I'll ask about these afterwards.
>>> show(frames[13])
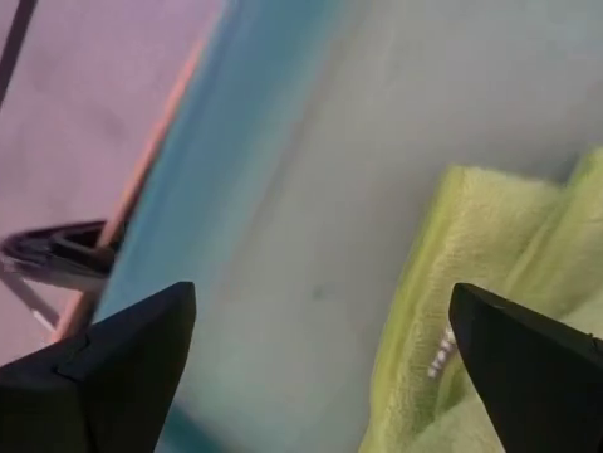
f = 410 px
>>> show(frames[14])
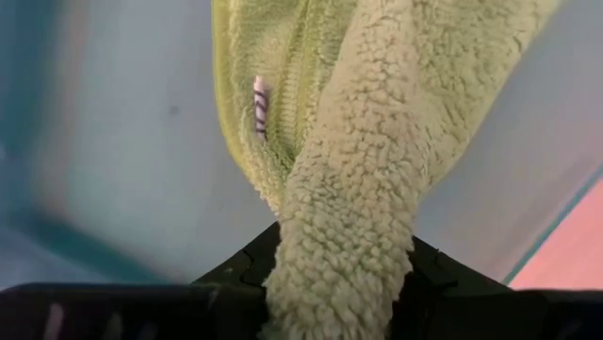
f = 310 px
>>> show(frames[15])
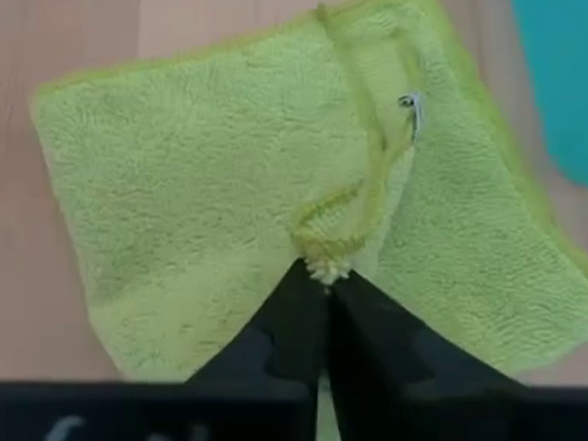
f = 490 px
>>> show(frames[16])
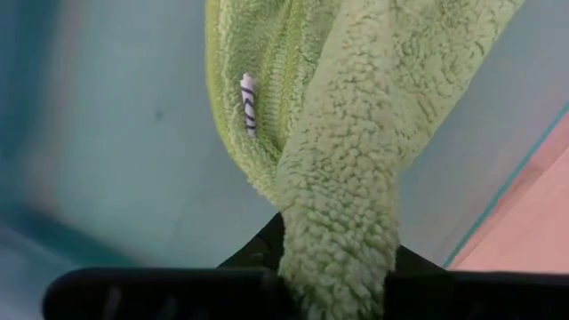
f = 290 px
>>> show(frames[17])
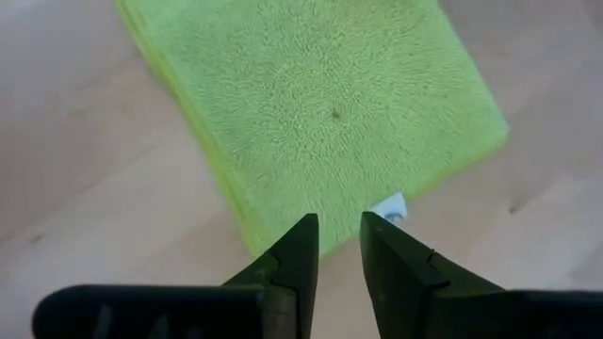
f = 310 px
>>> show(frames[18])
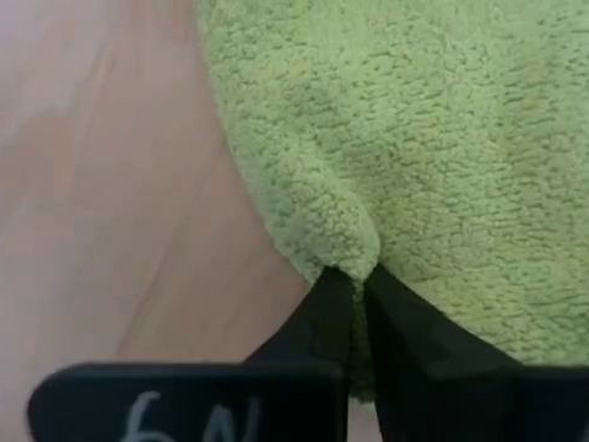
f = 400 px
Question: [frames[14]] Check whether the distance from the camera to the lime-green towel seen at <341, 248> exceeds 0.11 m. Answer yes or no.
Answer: no

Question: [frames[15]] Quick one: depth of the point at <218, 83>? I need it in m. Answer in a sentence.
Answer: From the lens, the point at <218, 83> is about 0.164 m away.

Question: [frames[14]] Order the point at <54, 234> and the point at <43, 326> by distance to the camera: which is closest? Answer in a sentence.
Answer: Between the point at <54, 234> and the point at <43, 326>, the one closer to the camera is the point at <43, 326>.

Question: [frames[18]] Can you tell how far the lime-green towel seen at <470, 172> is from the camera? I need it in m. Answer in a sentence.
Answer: The camera sees the lime-green towel seen at <470, 172> at a depth of 0.103 m.

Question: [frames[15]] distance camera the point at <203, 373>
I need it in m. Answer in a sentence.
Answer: The distance from the camera to the point at <203, 373> comes out to 0.061 m.

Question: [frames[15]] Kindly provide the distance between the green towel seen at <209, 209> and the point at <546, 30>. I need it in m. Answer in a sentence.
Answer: The direct distance between the green towel seen at <209, 209> and the point at <546, 30> works out to 0.134 m.

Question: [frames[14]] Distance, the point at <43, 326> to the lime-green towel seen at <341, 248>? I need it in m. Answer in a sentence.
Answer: The Euclidean distance from the point at <43, 326> to the lime-green towel seen at <341, 248> measures 0.047 m.

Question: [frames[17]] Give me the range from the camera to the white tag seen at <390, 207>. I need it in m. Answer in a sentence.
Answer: In camera coordinates, the white tag seen at <390, 207> has a depth of 0.165 m.

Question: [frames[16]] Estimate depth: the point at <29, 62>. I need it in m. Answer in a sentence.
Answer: Looking through the camera, the point at <29, 62> is about 0.146 m away.

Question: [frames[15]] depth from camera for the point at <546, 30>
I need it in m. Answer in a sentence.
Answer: Along the camera's viewing axis, the point at <546, 30> is 0.176 m out.

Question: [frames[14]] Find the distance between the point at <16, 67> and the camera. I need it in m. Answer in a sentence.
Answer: The point at <16, 67> lies at roughly 0.142 m from the camera.

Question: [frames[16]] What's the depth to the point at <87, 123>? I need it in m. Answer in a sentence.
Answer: Seen from the camera, the point at <87, 123> lies at a depth of 0.153 m.

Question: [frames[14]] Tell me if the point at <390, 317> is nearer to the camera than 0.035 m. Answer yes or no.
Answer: no

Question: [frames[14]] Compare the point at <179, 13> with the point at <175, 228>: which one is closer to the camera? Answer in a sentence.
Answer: In the depth comparison of the point at <179, 13> and the point at <175, 228>, the closer one is the point at <179, 13>.

